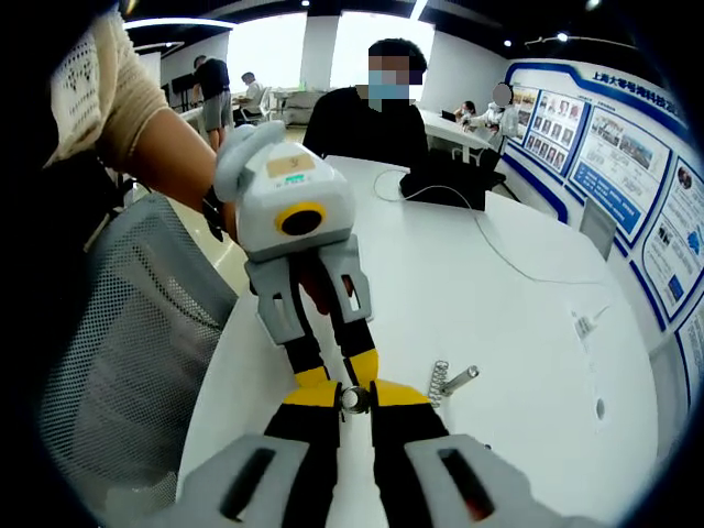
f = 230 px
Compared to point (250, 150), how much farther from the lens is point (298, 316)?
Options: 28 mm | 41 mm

41 mm

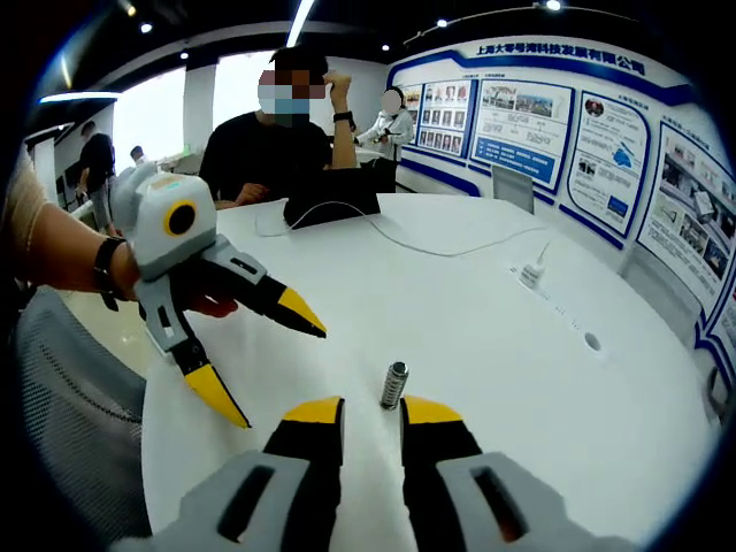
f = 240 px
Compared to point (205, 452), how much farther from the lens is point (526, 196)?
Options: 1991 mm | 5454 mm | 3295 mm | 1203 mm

1203 mm

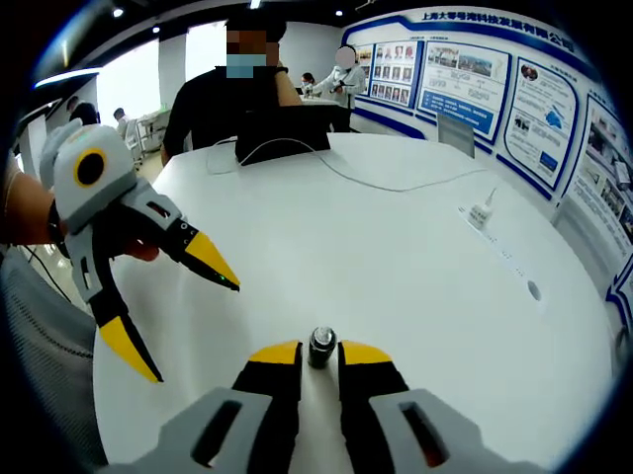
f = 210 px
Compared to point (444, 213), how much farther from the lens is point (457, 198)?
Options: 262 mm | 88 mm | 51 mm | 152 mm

51 mm

